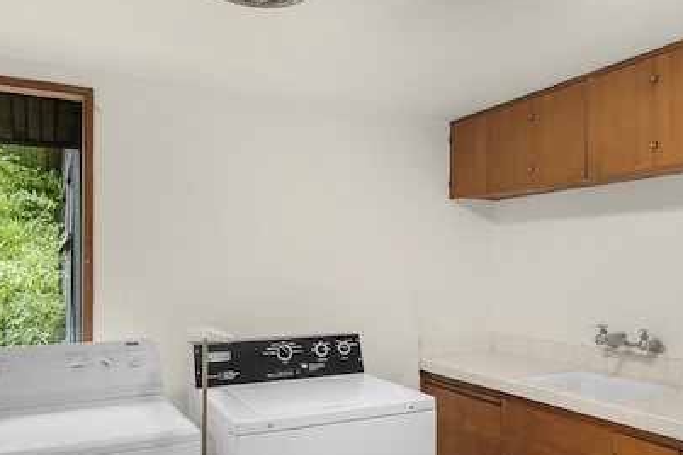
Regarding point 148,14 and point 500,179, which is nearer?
point 148,14

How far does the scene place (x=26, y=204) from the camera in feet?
8.95

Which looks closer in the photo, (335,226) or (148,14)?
(148,14)

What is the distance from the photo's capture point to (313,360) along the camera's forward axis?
2748 mm

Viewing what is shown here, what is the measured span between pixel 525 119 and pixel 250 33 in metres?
1.43

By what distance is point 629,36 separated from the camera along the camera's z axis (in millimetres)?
2234

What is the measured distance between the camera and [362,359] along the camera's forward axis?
302 cm

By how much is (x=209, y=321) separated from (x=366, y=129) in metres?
1.29

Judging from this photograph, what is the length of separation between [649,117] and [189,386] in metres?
2.14

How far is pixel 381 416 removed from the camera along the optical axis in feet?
7.11

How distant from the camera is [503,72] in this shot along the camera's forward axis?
270cm

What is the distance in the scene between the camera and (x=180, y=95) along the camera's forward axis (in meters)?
2.94

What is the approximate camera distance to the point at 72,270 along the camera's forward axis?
2786mm

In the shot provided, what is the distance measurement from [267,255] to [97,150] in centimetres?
87

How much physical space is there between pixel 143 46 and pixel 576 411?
2186mm

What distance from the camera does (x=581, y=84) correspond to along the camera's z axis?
106 inches

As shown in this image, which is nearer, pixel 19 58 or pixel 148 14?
pixel 148 14

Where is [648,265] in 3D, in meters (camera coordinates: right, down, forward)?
(1.40, 0.17, 2.71)

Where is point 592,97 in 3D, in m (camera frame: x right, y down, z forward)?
(1.08, -0.56, 2.63)

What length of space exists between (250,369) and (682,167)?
6.24 feet

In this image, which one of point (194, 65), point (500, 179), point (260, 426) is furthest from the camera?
point (500, 179)

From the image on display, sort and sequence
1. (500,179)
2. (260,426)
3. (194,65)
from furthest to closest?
(500,179), (194,65), (260,426)

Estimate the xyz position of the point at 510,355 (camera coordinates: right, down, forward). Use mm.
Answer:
(960, 728, 3403)
